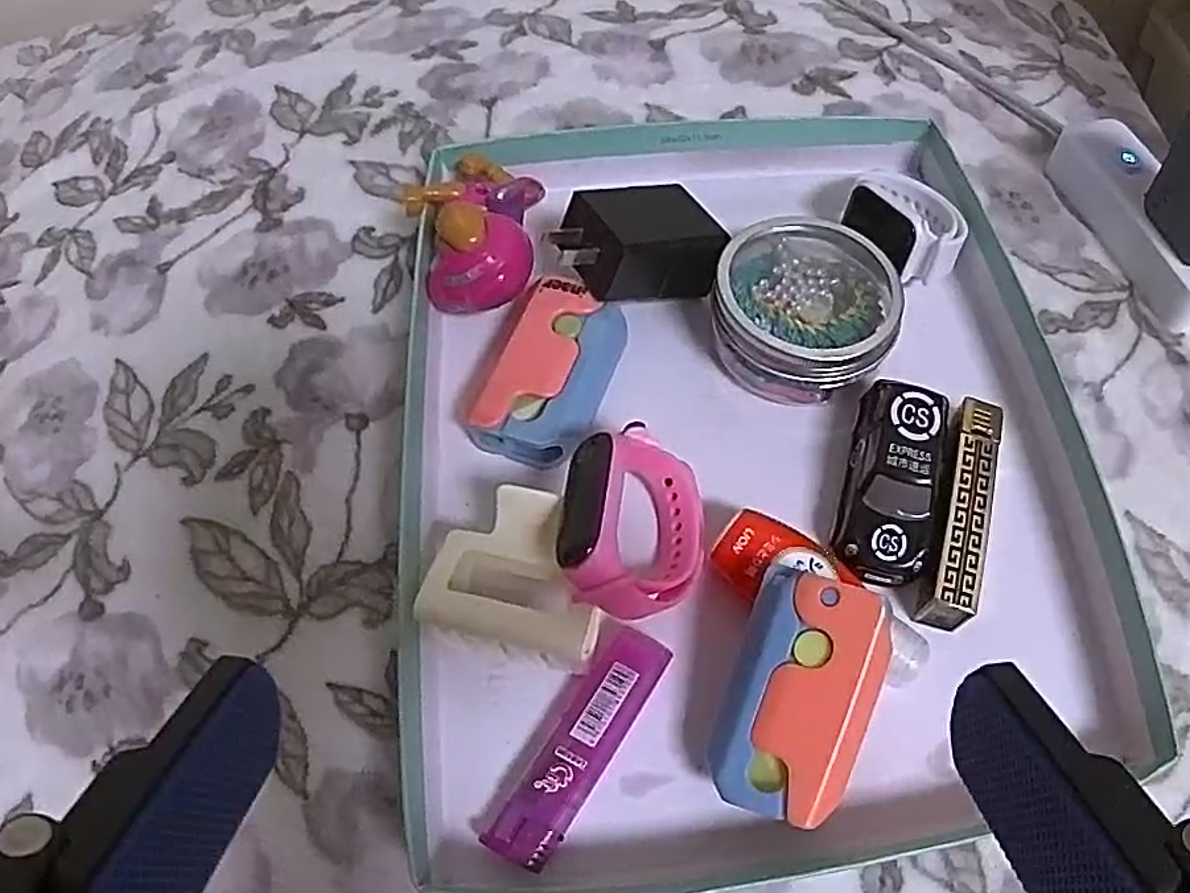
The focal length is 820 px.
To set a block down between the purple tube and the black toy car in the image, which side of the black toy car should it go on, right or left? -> Left.
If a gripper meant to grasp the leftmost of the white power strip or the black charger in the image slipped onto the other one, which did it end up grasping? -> The white power strip.
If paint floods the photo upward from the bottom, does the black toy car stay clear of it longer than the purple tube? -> Yes.
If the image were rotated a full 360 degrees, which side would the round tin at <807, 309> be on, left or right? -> Right.
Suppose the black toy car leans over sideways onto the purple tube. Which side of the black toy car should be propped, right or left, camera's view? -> Left.
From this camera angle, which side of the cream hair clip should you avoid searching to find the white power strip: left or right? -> Left.
